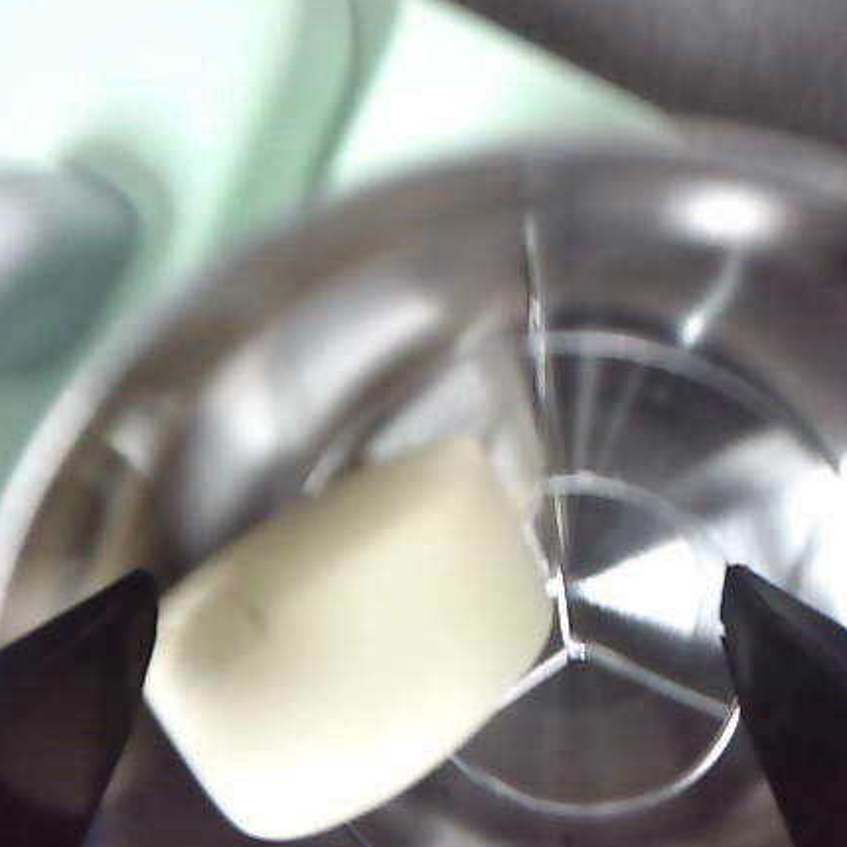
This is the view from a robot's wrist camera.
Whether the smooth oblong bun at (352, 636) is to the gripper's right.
no

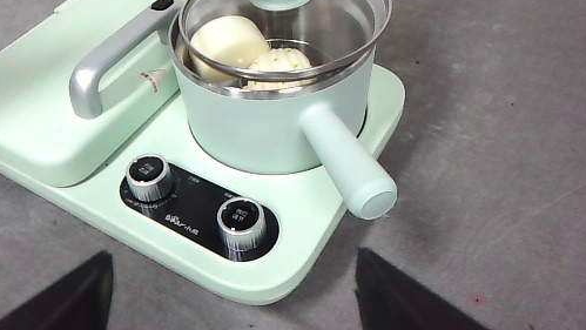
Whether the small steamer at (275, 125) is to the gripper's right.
yes

